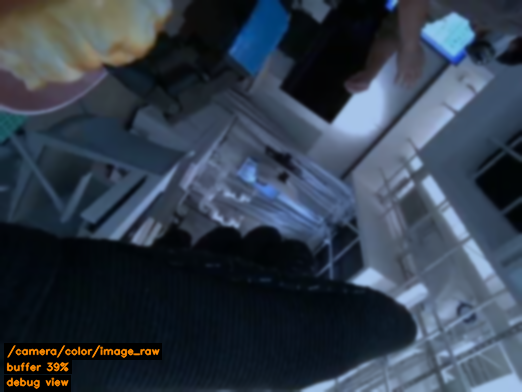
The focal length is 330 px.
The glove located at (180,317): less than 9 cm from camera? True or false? True
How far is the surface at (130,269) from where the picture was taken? 6.8 cm
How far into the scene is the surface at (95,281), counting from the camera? 6.4 cm
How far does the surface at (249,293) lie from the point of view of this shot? 7.4 cm
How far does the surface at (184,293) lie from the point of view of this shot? 6.9 cm
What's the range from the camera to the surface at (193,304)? 6.9 cm
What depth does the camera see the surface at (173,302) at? 6.8 cm
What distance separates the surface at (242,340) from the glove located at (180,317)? 1.4 cm
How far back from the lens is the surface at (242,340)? 7.0 cm
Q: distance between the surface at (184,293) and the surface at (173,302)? 0.3 cm
